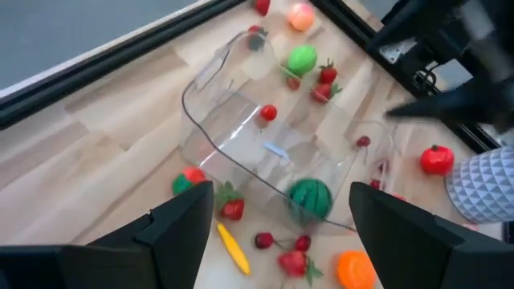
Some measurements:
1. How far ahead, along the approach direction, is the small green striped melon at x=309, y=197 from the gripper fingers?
20.2 cm
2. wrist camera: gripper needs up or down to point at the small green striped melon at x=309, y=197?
down
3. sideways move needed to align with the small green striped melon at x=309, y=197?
right by 5.5 cm
